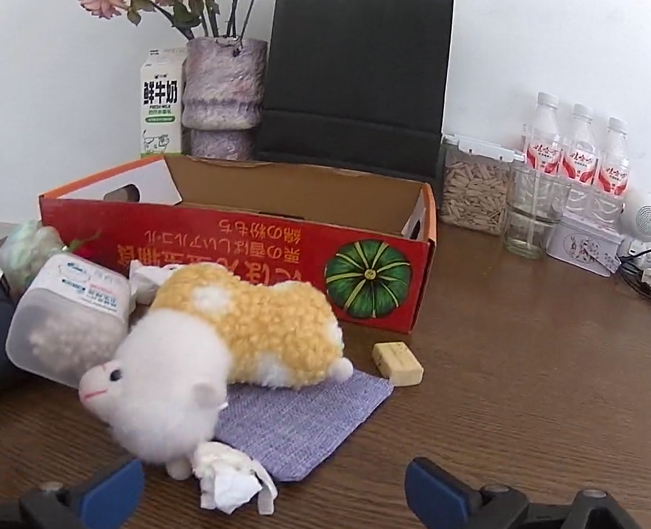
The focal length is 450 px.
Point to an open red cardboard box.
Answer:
[228,256]

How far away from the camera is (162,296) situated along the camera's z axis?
21.5 centimetres

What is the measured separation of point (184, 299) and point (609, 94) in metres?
0.714

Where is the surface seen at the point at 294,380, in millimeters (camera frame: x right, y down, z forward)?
(-16, 58, 220)

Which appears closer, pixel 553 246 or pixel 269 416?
pixel 269 416

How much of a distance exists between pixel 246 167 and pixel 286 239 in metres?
0.251

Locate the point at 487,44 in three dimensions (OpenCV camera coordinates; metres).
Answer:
(0.256, -0.354, 0.617)

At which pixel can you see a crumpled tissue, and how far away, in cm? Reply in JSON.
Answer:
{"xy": [229, 477], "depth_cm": 15.1}

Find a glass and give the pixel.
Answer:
(533, 215)

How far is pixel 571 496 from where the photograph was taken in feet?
0.607

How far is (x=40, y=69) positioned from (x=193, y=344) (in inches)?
38.18

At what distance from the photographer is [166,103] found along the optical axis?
67.4 centimetres

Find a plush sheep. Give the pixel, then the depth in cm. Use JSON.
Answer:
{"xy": [214, 354], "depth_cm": 18.9}

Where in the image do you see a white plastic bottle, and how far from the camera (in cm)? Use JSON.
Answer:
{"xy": [70, 323], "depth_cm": 19.9}

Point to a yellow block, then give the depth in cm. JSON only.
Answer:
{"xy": [398, 365], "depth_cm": 25.9}

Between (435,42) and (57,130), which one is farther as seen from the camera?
(57,130)

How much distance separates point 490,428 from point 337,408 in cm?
9.0

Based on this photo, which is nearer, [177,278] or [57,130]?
[177,278]

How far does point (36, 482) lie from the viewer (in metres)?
0.155

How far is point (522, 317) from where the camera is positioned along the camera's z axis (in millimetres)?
375

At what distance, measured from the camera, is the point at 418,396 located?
0.824 feet

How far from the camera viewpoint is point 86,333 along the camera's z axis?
202mm

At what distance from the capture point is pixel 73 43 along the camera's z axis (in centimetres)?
76.5
